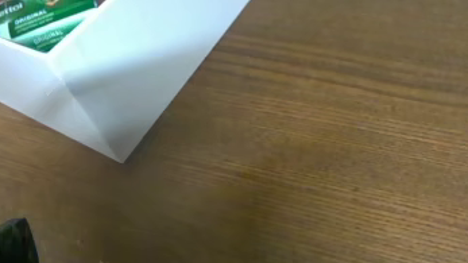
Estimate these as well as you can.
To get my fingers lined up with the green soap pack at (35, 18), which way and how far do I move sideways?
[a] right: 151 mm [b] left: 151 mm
[b] left: 151 mm
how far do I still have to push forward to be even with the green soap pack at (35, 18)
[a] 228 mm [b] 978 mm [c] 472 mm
[a] 228 mm
